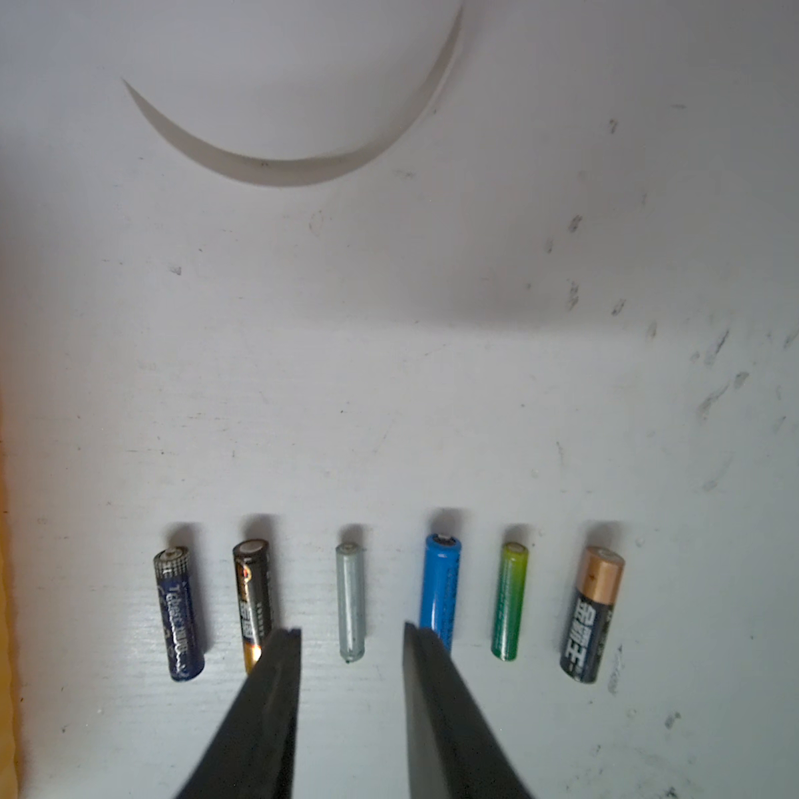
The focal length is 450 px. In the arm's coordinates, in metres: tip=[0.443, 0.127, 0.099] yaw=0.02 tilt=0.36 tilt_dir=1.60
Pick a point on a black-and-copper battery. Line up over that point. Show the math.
Black-and-copper battery: at (602, 561)
Going straight down, the gripper lands at: (349, 508)
Error right in the image ≈ 0.098 m
Error up in the image ≈ -0.016 m
Image right, in the arm's axes = (cos(yaw), sin(yaw)) = (cos(0.02), sin(0.02)) = (1.000, 0.020)
Image up, in the arm's axes = (-sin(yaw), cos(yaw)) = (-0.020, 1.000)
Move = error right · image right + error up · image up = 0.098 · (1.000, 0.020) + (-0.016) · (-0.020, 1.000) = (0.098, -0.014) m
Goal = tip + move = (0.443, 0.127) + (0.098, -0.014) = (0.541, 0.113) m
Length of the move = √(0.098² + (-0.014)²) = 0.099 m
Lined up already (within 0.02 m)? 0.099 ≥ 0.02, so no
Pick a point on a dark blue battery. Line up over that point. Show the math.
Dark blue battery: at (184, 653)
Going straight down, the gripper lands at: (349, 508)
Error right in the image ≈ -0.064 m
Error up in the image ≈ -0.052 m
Image right, in the arm's axes = (cos(yaw), sin(yaw)) = (cos(0.02), sin(0.02)) = (1.000, 0.020)
Image up, in the arm's axes = (-sin(yaw), cos(yaw)) = (-0.020, 1.000)
Move = error right · image right + error up · image up = -0.064 · (1.000, 0.020) + (-0.052) · (-0.020, 1.000) = (-0.063, -0.053) m
Goal = tip + move = (0.443, 0.127) + (-0.063, -0.053) = (0.380, 0.074) m
Length of the move = √((-0.063)² + (-0.053)²) = 0.082 m
Lined up already (within 0.02 m)? 0.082 ≥ 0.02, so no
